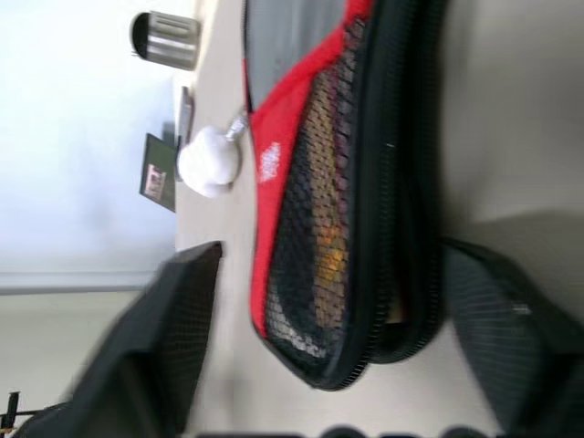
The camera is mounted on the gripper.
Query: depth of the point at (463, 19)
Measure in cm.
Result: 10.2
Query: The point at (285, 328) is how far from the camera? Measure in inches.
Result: 5.7
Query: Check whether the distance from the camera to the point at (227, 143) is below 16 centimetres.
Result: No.
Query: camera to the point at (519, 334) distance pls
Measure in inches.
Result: 2.6
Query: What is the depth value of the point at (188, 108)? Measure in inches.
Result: 22.8
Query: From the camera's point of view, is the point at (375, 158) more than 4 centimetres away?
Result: Yes.
